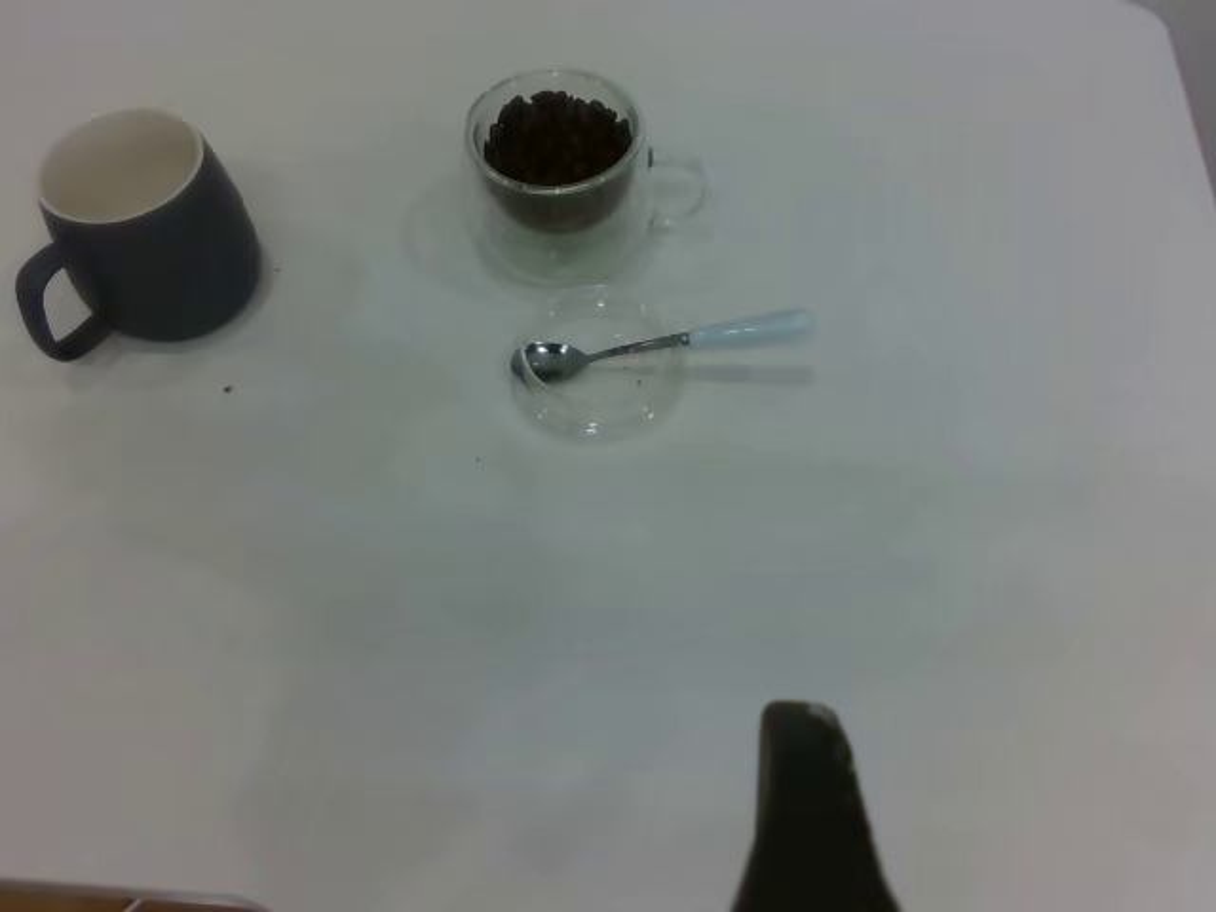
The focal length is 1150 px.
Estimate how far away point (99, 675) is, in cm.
49.7
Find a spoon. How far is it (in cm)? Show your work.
Position in the image: (555, 361)
Endpoints: (511, 366), (809, 329)
Span in the image = √((809 - 511)² + (366 - 329)²) = 300 px
Real span ≈ 15.1 cm
Distance = focal length × real span / span in the image = 1150 × 15.1 / 300 = 57.9 cm
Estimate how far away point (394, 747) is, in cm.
47.7
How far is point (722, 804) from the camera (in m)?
0.46
